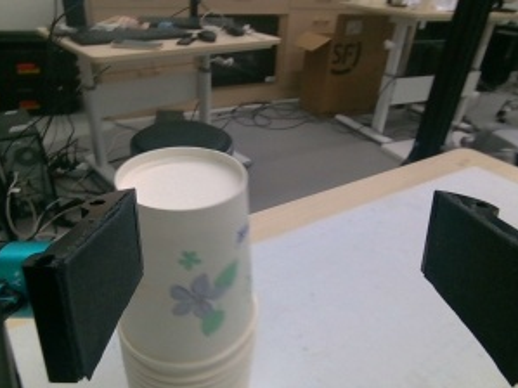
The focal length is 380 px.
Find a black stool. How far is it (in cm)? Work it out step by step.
Pixel: (177, 134)
Edges: (134, 138), (229, 136)
Size in the image = √((229 − 134)² + (138 − 136)²) = 95 px
Real size ≈ 29.6 cm
Depth = focal length × real size ÷ size in the image = 380 × 29.6 ÷ 95 = 118.4 cm
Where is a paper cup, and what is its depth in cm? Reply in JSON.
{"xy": [186, 316], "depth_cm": 15.6}
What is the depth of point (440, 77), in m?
1.296
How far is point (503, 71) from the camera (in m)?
3.363
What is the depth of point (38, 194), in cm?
146.4
